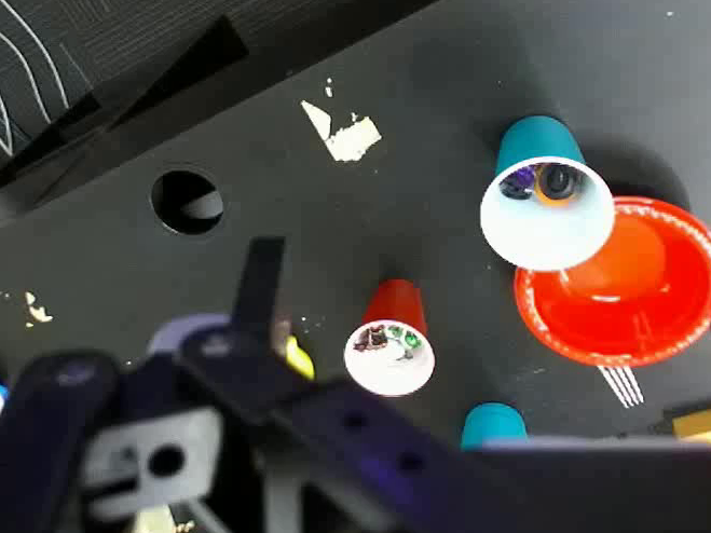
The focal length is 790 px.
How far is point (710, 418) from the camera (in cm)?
80.0
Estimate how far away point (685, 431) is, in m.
0.81
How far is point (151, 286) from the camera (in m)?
0.83
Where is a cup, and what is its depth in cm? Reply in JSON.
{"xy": [547, 199], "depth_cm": 65.3}
